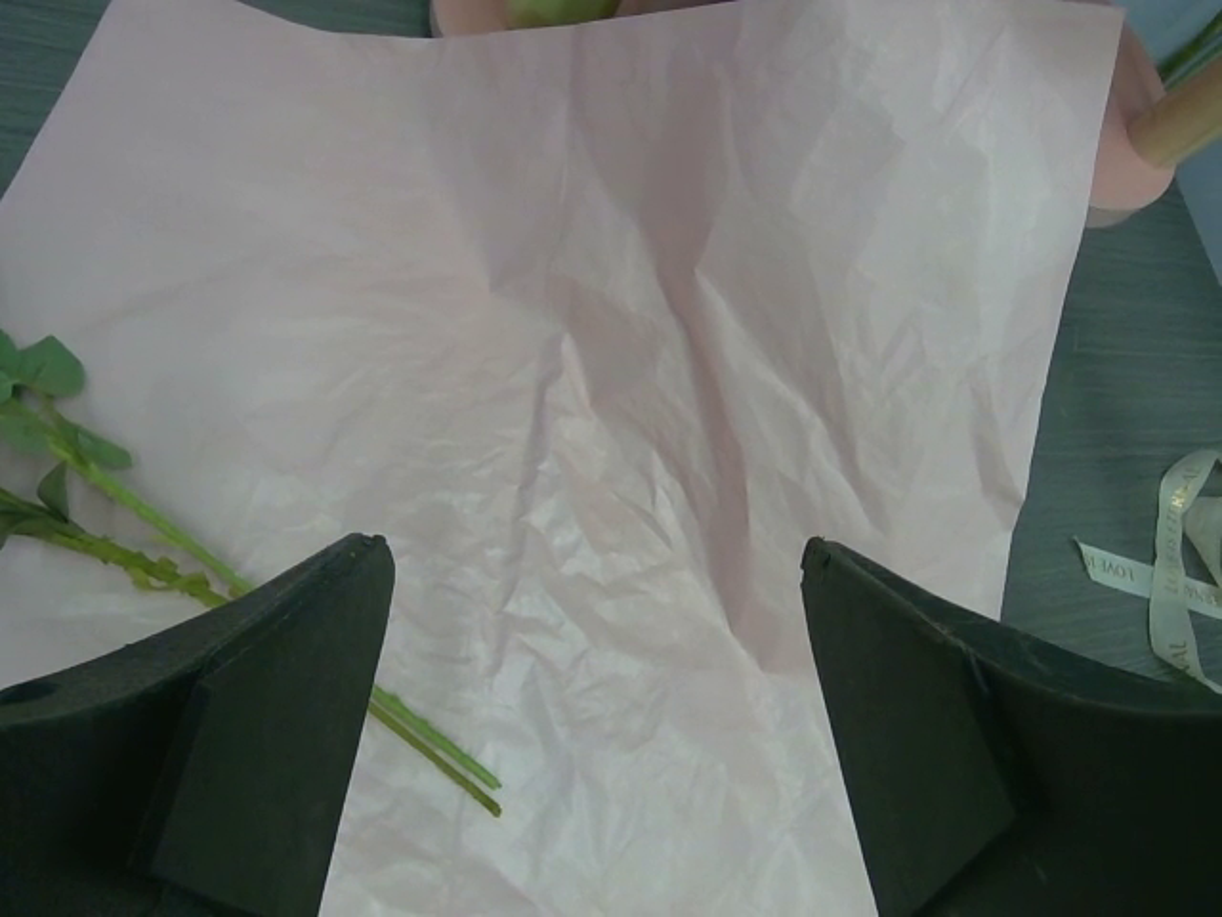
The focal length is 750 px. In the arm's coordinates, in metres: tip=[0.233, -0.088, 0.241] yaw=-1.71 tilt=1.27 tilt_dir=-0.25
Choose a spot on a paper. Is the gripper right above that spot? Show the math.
Paper: at (631, 363)
Where the gripper would land: (431, 670)
Offset right in the picture ≈ 0.088 m
Offset up in the picture ≈ 0.162 m
Picture right, in the arm's axes = (cos(yaw), sin(yaw)) = (cos(-1.71), sin(-1.71)) = (-0.139, -0.990)
Picture up, in the arm's axes = (-sin(yaw), cos(yaw)) = (0.990, -0.139)
Move = offset right * picture right + offset up * picture up = 0.088 * (-0.139, -0.990) + 0.162 * (0.990, -0.139) = (0.148, -0.110) m
Goal = tip + move = (0.233, -0.088) + (0.148, -0.110) = (0.381, -0.198) m
Length of the move = sqrt(0.148^2 + (-0.110)^2) = 0.184 m
Lined up (within 0.02 m)? 0.184 >= 0.02, so no
